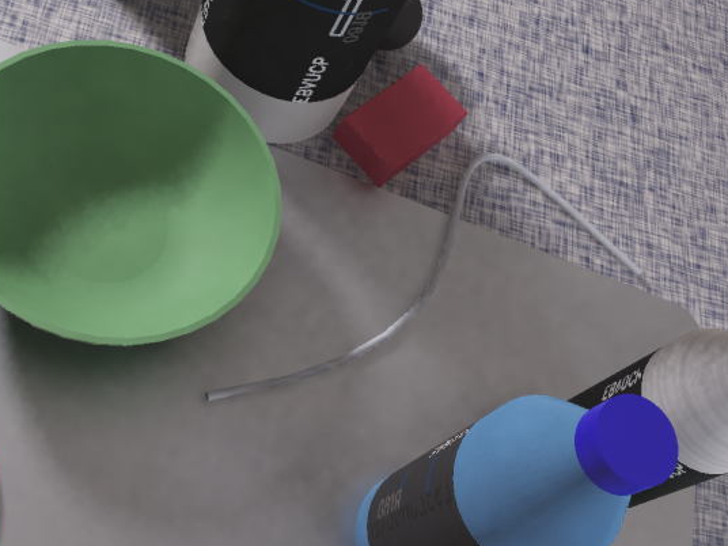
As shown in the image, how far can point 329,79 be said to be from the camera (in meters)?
0.485

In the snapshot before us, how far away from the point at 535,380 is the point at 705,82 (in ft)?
0.878

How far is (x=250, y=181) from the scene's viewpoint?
0.481m

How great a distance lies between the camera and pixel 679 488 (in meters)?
0.444

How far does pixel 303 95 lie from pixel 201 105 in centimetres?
4.9

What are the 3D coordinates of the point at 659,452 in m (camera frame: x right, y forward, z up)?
(0.093, 0.323, -0.057)

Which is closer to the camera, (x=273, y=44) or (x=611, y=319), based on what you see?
(x=273, y=44)

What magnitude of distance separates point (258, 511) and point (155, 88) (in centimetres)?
20.3

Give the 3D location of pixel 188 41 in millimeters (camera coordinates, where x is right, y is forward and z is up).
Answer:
(-93, 540, 123)

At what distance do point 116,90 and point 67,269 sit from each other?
90mm

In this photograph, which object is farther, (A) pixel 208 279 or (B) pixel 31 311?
(A) pixel 208 279

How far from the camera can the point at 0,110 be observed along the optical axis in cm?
45.4

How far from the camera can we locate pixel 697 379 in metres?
0.401

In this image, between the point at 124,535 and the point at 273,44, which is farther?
the point at 273,44

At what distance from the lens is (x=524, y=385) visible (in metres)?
0.525

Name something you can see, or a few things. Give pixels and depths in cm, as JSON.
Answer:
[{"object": "bowl", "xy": [106, 192], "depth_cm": 48.1}, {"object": "bottle", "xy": [514, 495], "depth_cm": 34.6}, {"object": "block", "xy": [399, 125], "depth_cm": 54.0}]

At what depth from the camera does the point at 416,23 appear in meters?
0.561

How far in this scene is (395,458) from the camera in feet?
1.586
